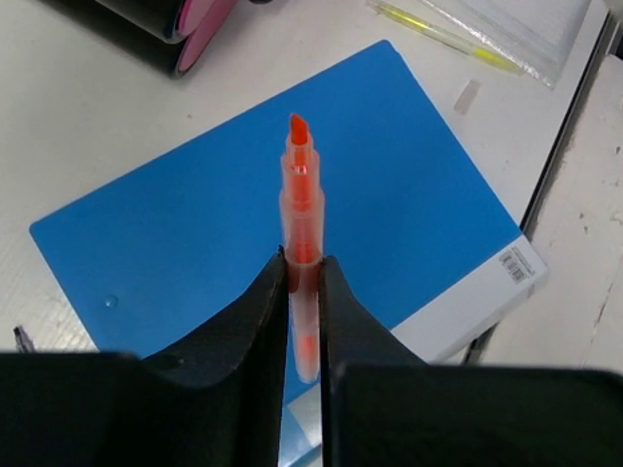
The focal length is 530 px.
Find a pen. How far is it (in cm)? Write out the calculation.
Pixel: (397, 15)
Endpoints: (367, 1), (521, 72)
Apparent size = √((521 − 367)² + (72 − 1)²) = 170 px
Actual size ≈ 15.3 cm
Distance from the camera = focal length × actual size ÷ apparent size = 530 × 15.3 ÷ 170 = 47.7 cm
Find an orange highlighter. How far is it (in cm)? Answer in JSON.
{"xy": [302, 198], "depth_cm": 11.7}
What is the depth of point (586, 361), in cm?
44.6
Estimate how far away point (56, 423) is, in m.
0.032
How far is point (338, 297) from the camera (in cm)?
10.9
